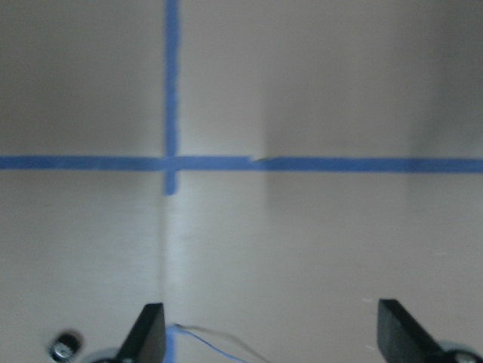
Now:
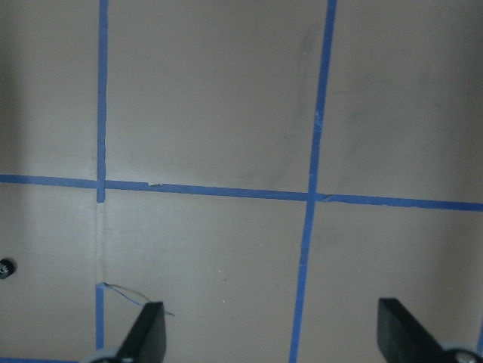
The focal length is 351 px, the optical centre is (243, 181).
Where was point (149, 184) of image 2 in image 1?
[252, 161]
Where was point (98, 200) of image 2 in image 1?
[166, 191]
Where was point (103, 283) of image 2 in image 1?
[175, 325]
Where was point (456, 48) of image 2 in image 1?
out of view
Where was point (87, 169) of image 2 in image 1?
[149, 139]
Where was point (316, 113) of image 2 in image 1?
out of view
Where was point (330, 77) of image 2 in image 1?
out of view
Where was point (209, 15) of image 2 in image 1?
out of view
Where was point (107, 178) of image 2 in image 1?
[181, 152]
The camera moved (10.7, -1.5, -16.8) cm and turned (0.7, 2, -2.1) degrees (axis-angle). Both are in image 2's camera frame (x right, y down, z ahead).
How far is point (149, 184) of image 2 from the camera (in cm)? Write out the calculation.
Match in image 1: (252, 161)
Lens distortion: small
Without the rotation = (252, 161) rotated by (-0.7, -2, 2.1) degrees = (240, 165)
Disparity in x = 240 − 149 = 91 px
Pixels from centre = 240 − 243 = -3 px
Depth = (focal length × move right − pixels from centre × move ahead) / disparity = (351 × 10.7 − (-3) × (-16.8)) / 91 = (3755.7 − 50.4) / 91 = 3705.3 / 91 = 40.7 cm
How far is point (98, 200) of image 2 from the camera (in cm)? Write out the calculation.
Match in image 1: (166, 191)
Lens distortion: small
Without the rotation = (166, 191) rotated by (-0.7, -2, 2.1) degrees = (153, 192)
Disparity in x = 153 − 98 = 55 px
Pixels from centre = 153 − 243 = -90 px
Depth = (focal length × move right − pixels from centre × move ahead) / disparity = (351 × 10.7 − (-90) × (-16.8)) / 55 = (3755.7 − 1512) / 55 = 2243.7 / 55 = 40.8 cm
